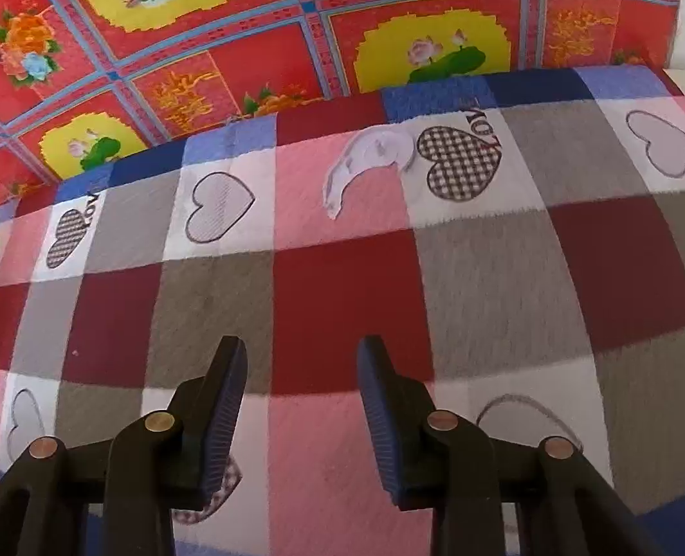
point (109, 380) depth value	19.6 cm
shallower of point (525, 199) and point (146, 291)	Point (525, 199)
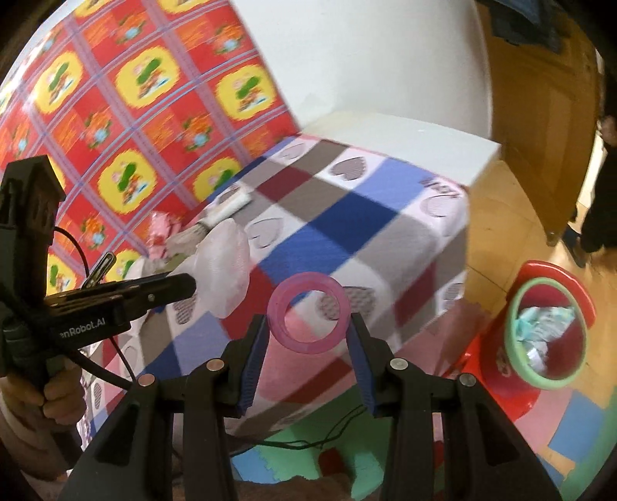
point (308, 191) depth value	31.6 cm
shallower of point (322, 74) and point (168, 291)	Point (168, 291)
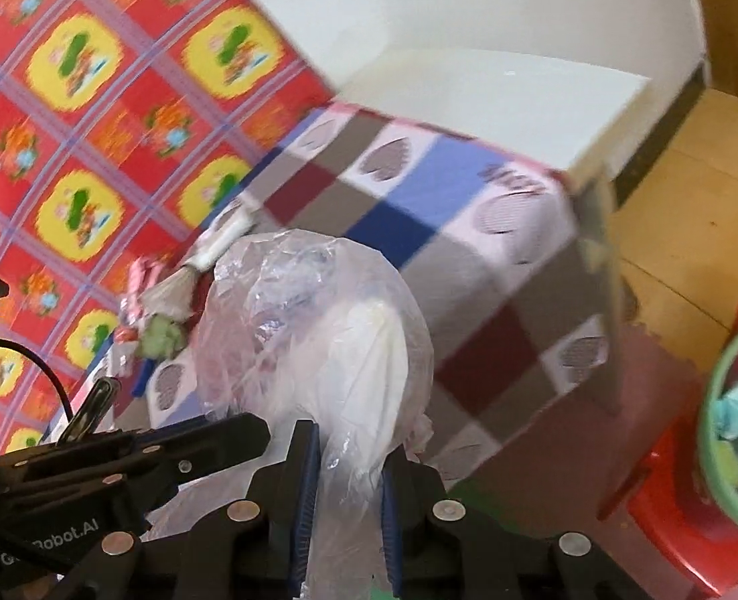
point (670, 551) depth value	39.2 cm
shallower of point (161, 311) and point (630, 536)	Point (161, 311)
